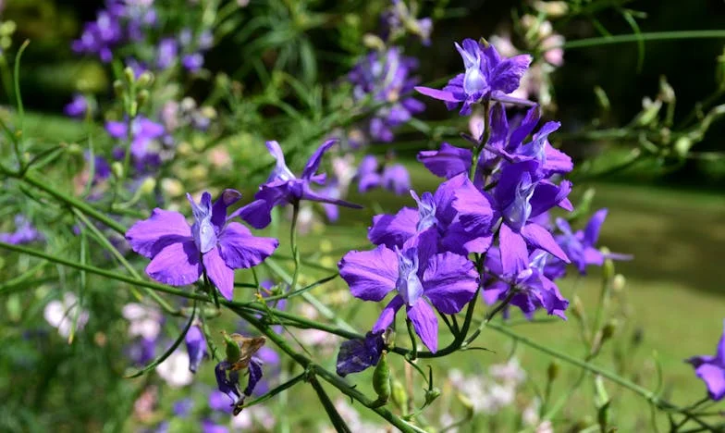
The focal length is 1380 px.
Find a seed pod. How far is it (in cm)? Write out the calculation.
Location: (382, 378)
Endpoints: (382, 401), (383, 352)
Size in pixels = √((383 − 382)² + (401 − 352)²) = 49 px
Physical size ≈ 1.1 cm
Distance = focal length × physical size / size in pixels = 1380 × 1.1 / 49 = 31.0 cm
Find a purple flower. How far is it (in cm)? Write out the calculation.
Location: (198, 243)
Endpoints: (126, 238), (277, 245)
Size in pixels = √((277 − 126)² + (245 − 238)²) = 151 px
Physical size ≈ 3.5 cm
Distance = focal length × physical size / size in pixels = 1380 × 3.5 / 151 = 32.0 cm
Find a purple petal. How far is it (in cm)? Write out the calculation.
Location: (158, 232)
Endpoints: (129, 242), (186, 222)
Size in pixels = √((186 − 129)² + (242 − 222)²) = 60 px
Physical size ≈ 1.4 cm
Distance = focal length × physical size / size in pixels = 1380 × 1.4 / 60 = 32.2 cm
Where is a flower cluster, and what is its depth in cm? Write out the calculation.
Location: (473, 220)
Endpoints: (360, 370), (529, 59)
Size in pixels = √((529 − 360)² + (370 − 59)²) = 354 px
Physical size ≈ 7.9 cm
Distance = focal length × physical size / size in pixels = 1380 × 7.9 / 354 = 30.8 cm
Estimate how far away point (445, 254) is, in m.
0.306
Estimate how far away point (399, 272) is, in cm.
30.6
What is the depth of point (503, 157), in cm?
31.9
